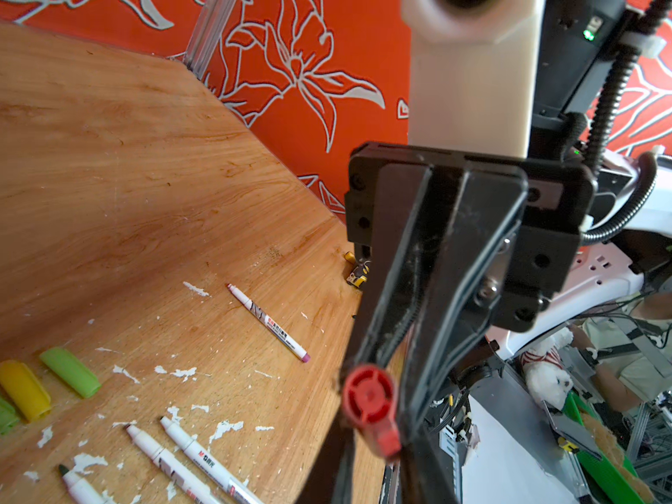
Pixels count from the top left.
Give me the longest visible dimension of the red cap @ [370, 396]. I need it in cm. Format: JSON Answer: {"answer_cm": 2.0}
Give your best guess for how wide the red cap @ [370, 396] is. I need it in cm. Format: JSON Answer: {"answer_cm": 1.1}
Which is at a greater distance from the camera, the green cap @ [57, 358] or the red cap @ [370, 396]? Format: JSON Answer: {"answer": "green cap"}
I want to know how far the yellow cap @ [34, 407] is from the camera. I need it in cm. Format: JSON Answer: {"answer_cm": 19.0}
